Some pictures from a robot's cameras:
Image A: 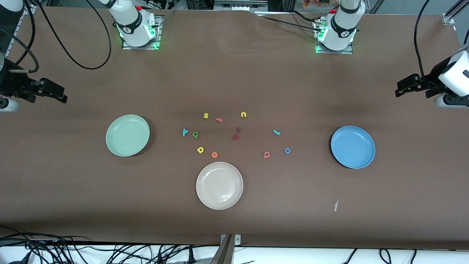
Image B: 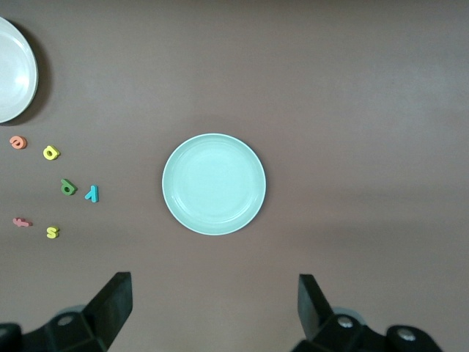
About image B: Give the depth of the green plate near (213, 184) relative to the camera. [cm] Approximately 56.1 centimeters.
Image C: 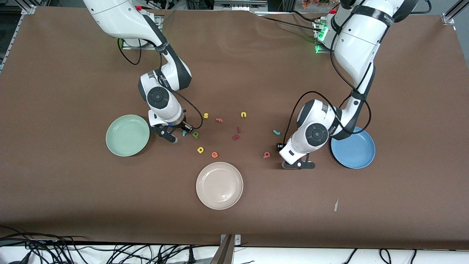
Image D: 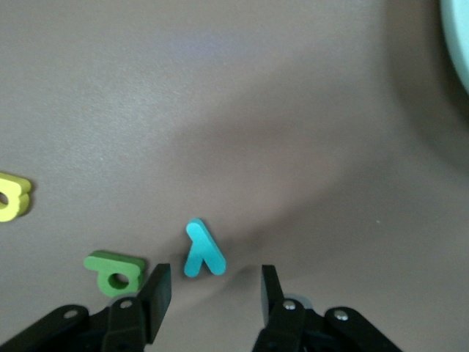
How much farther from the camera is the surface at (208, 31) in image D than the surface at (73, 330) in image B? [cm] 4.5 centimeters.
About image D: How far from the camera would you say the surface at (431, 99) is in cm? Approximately 15.2 centimeters.
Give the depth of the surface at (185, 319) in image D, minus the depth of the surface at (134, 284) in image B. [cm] -43.3 centimeters.
